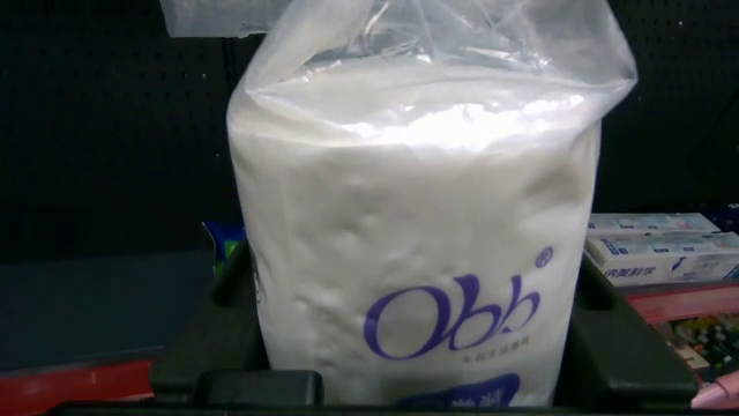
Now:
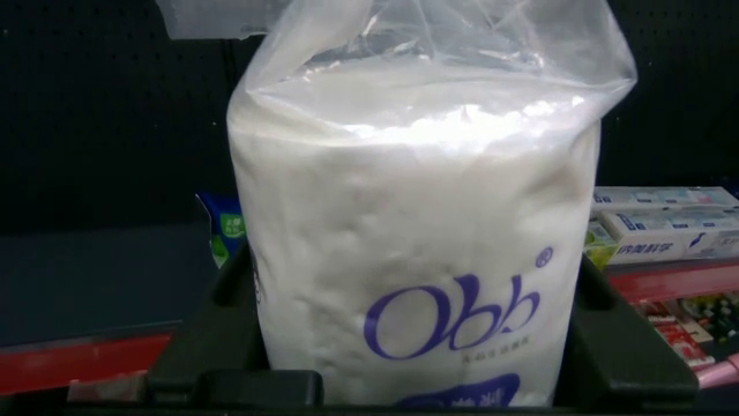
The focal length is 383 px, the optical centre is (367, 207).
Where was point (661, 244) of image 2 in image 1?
[644, 268]
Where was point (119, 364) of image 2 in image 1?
[116, 389]
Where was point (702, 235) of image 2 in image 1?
[683, 259]
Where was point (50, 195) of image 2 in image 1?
[53, 223]
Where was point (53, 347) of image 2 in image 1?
[52, 371]
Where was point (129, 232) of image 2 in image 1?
[130, 259]
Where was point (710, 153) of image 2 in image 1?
[693, 180]
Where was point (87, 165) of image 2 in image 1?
[91, 194]
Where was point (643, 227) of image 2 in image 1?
[626, 251]
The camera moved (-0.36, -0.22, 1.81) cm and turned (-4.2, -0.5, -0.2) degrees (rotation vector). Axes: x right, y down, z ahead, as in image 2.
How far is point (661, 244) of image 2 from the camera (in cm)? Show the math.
In image 1: (644, 268)
Lens distortion: small
With the camera's turn undone = (644, 268) rotated by (4.2, 0.5, 0.2) degrees = (646, 241)
Shift in x = 646 - 661 = -15 px
Pixels from centre = 646 - 367 = 279 px
Depth = (focal length * move right - pixels from centre * move ahead) / shift = (383 * (-0.36) - 279 * 1.81) / (-15) = (-137.88 - 504.99) / (-15) = -642.87 / (-15) = 42.9 cm
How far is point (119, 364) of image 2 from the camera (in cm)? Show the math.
In image 1: (116, 389)
Lens distortion: small
With the camera's turn undone = (116, 389) rotated by (4.2, 0.5, 0.2) degrees = (128, 354)
Shift in y = 354 - 364 = -10 px
Pixels from centre = 354 - 207 = 147 px
Depth = (focal length * move down - pixels from centre * move ahead) / shift = (383 * (-0.22) - 147 * 1.81) / (-10) = (-84.26 - 266.07) / (-10) = -350.33 / (-10) = 35.0 cm
